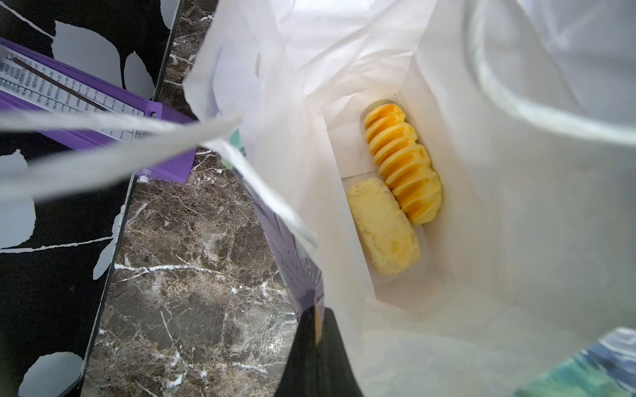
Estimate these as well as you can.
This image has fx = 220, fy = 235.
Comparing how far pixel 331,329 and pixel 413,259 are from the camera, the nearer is pixel 331,329.
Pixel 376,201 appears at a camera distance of 26.0 centimeters.
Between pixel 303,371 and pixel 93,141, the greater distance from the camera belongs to pixel 93,141.
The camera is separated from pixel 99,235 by 36.2 centimeters.
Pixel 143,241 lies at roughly 33.2 centimeters from the camera.
